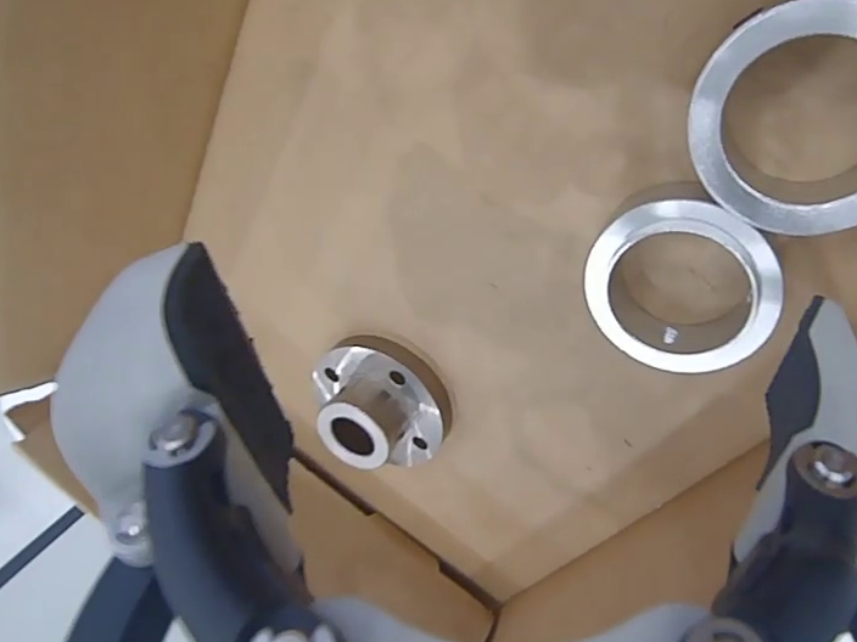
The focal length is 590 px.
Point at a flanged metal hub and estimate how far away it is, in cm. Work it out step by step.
Pixel: (377, 418)
Edges: (319, 407), (448, 398)
Size in the image = sqrt((448 - 319)**2 + (407 - 398)**2) = 129 px
True size ~ 4.5 cm
Distance from the camera = focal length * true size / size in the image = 590 * 4.5 / 129 = 20.6 cm
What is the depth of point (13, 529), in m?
2.622
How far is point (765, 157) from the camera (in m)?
0.135
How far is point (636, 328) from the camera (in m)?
0.160
